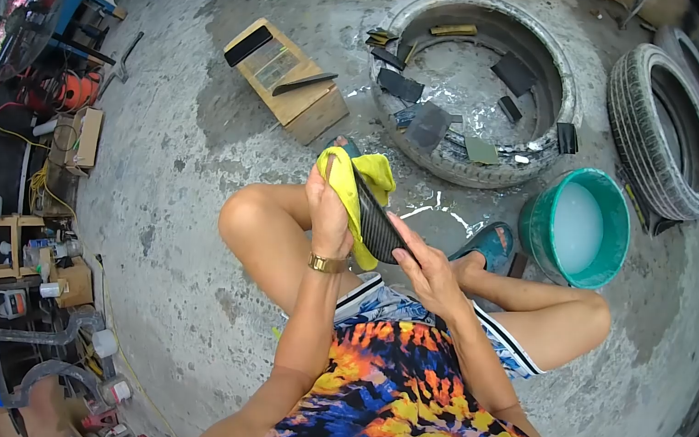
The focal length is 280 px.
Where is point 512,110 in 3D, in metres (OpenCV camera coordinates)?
(0.504, -0.343, 0.723)

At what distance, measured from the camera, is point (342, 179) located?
0.329 metres

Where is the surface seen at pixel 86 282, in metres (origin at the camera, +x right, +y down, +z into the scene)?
(-1.500, 0.335, 1.038)

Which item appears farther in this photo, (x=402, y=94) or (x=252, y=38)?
(x=252, y=38)

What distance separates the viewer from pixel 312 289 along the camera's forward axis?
0.353 meters

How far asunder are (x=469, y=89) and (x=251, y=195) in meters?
0.747

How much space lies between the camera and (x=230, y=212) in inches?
15.82

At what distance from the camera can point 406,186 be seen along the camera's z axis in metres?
0.790

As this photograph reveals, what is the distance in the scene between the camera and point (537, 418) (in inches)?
25.51

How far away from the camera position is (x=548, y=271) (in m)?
0.567

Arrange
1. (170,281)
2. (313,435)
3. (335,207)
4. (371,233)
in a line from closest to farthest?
(313,435), (335,207), (371,233), (170,281)

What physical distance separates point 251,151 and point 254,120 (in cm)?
11.5

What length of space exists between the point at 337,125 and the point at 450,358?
0.724m

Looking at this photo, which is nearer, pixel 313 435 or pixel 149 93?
pixel 313 435

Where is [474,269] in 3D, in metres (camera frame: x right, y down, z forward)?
(0.309, 0.122, 0.637)

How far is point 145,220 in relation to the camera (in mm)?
981

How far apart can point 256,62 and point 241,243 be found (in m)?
0.596

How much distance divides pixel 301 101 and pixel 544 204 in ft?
2.165

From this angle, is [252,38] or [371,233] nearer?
[371,233]

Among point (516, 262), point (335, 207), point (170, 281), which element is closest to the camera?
point (335, 207)

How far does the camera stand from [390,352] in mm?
389

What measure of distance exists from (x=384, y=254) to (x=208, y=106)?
37.93 inches

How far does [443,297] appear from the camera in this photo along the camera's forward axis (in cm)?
33.5
